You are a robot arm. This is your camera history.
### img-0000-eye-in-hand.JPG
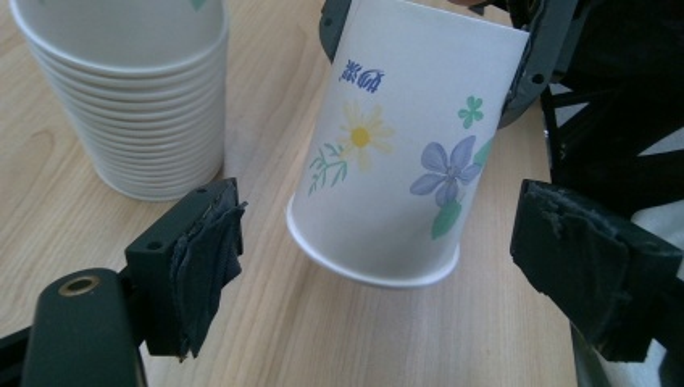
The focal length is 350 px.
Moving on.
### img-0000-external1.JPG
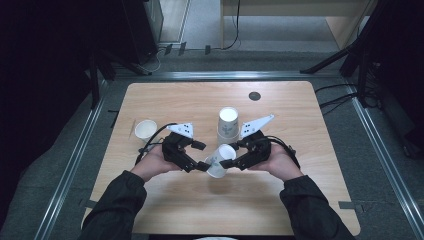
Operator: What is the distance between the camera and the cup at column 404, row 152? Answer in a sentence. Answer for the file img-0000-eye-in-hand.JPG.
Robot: It's 98 mm away.
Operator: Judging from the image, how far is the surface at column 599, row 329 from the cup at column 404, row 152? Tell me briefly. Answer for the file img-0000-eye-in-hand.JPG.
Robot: About 58 mm, straight-line.
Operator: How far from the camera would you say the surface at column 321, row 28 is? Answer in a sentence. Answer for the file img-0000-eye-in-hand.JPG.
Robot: The camera is 119 mm from the surface at column 321, row 28.
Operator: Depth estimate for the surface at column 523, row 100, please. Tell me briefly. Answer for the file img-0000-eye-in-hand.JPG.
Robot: 103 mm, roughly.
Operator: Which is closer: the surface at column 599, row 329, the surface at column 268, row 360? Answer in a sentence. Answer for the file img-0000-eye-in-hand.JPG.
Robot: Pretty sure it's the surface at column 599, row 329.
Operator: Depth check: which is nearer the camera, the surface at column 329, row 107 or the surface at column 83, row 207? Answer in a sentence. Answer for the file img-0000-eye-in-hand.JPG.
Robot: The surface at column 329, row 107 is closest.
